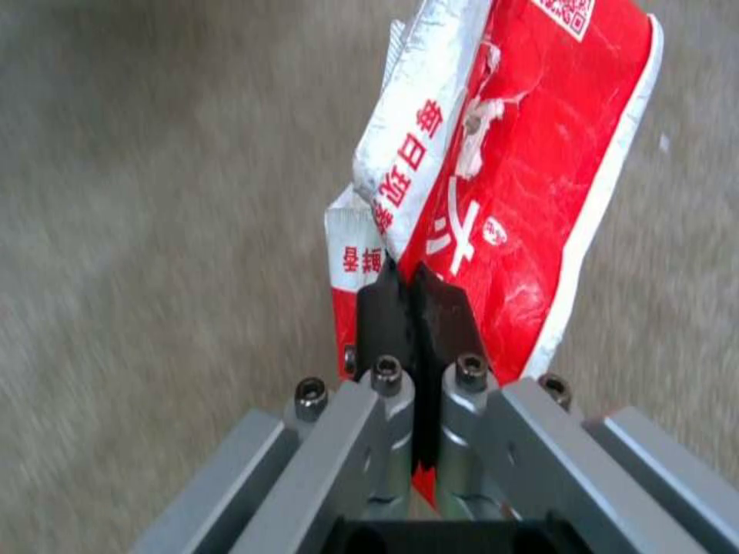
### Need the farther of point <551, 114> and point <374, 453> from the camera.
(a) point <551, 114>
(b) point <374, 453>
a

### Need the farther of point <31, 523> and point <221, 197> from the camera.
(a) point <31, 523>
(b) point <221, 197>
b

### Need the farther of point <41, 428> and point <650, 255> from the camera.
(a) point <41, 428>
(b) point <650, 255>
b

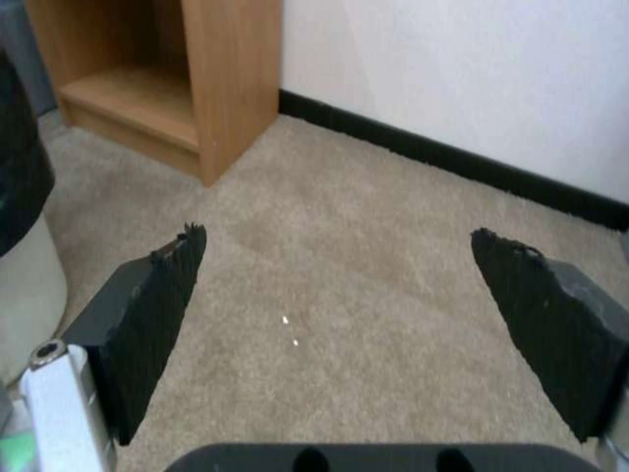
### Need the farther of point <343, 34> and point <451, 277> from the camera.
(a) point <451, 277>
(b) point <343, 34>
b

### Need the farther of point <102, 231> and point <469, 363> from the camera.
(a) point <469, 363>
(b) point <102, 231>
b

